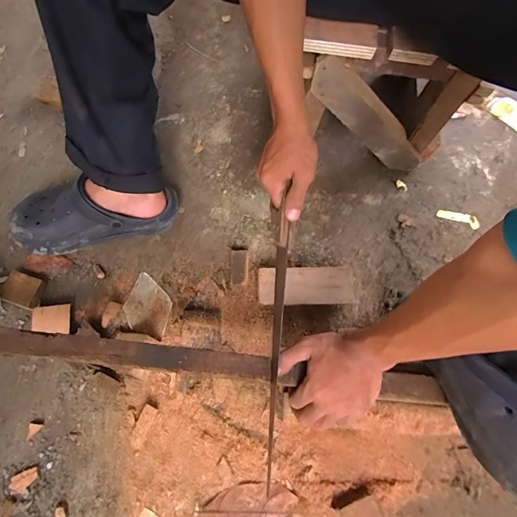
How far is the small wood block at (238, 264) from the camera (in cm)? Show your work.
Opposite edges: (239, 249), (239, 285)
Real span ≈ 6.2 cm
Span in pixels = 285 − 249 = 36 px
Focal length ≈ 370 px
Distance = focal length × real span ÷ span in pixels = 370 × 6.2 ÷ 36 = 63.7 cm
